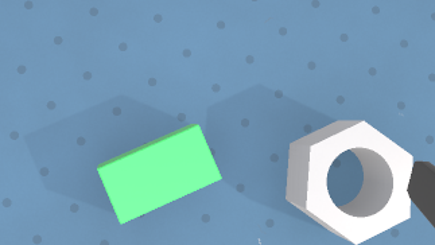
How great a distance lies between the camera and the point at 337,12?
0.203m

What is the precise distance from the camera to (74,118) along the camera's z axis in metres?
0.180

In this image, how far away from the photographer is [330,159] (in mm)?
181

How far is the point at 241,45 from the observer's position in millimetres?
194

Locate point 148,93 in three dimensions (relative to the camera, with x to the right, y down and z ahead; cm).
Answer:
(-2.7, -1.2, 18.6)

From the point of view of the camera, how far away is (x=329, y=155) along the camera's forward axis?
0.180 metres

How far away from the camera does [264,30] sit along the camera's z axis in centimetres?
19.6

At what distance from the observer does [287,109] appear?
199mm

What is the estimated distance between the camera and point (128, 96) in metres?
0.184

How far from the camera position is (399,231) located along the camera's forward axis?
20.9 centimetres

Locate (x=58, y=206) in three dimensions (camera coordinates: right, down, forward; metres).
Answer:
(-0.061, 0.033, 0.179)
